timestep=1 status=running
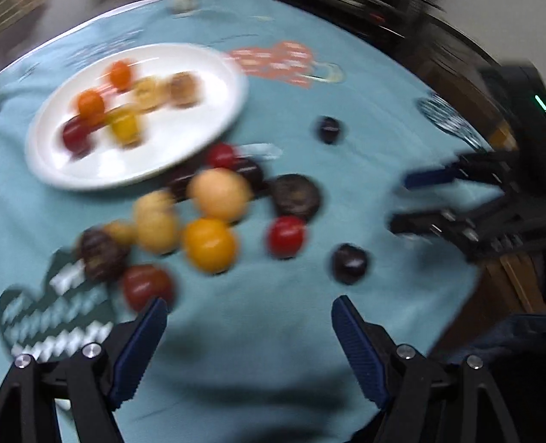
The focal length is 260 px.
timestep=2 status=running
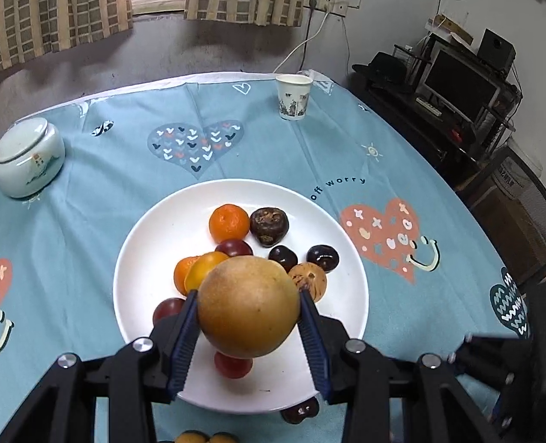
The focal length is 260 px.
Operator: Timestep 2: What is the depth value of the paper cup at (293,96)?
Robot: About 45.7 centimetres from the camera.
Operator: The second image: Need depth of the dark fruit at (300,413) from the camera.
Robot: Its depth is about 18.3 centimetres.
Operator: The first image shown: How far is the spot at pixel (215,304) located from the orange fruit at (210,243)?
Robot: Best guess: 4.6 centimetres.
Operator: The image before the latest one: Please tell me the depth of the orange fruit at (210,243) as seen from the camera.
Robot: Roughly 17.5 centimetres from the viewpoint.
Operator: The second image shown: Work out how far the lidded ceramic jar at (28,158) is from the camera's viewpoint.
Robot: The depth is 23.7 centimetres.
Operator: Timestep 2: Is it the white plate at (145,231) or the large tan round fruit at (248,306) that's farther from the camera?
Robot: The white plate, by depth.
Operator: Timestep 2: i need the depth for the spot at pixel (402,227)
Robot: It's about 36.9 centimetres away.
